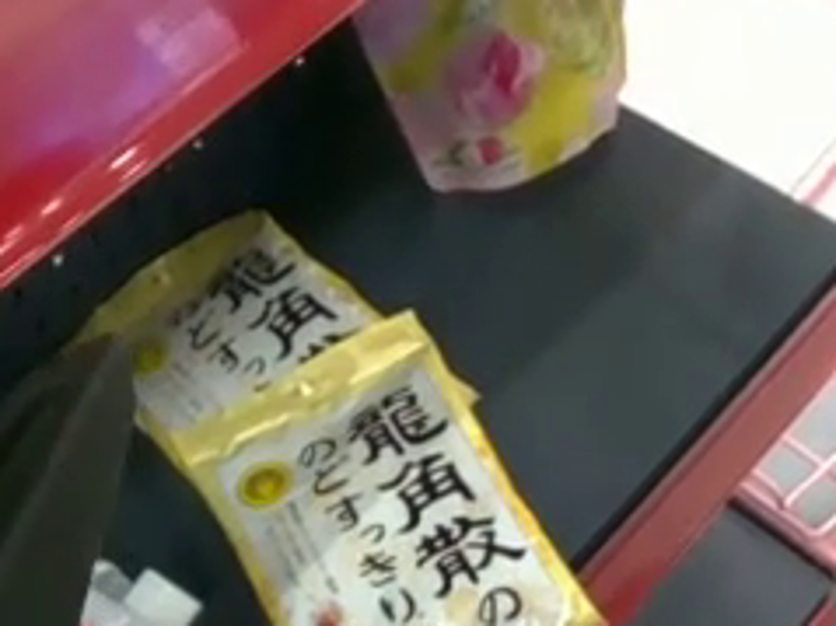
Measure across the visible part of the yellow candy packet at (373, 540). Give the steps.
True size ≈ 12.4 cm
Edge pixels: (263, 606), (498, 466)
Size in pixels = √((498 - 263)² + (606 - 466)²) = 274 px
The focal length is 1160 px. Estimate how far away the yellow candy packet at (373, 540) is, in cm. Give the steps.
Depth = focal length × true size / size in pixels = 1160 × 12.4 / 274 = 52.5 cm
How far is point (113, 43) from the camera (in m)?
0.15
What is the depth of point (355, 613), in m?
0.51
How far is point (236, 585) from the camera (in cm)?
53.6
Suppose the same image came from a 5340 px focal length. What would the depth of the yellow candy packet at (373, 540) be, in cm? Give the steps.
Depth = focal length × true size / size in pixels = 5340 × 12.4 / 274 = 241.7 cm
